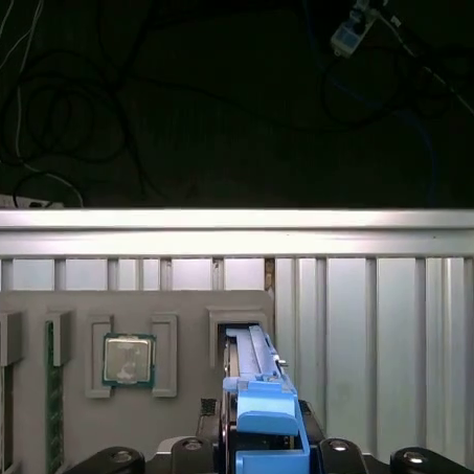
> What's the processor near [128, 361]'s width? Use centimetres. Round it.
4
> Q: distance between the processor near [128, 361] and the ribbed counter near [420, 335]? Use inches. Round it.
9
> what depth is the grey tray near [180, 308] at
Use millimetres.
308
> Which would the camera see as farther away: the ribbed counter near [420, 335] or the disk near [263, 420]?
ribbed counter
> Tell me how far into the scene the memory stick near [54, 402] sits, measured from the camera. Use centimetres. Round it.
29
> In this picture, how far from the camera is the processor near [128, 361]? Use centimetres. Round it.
29
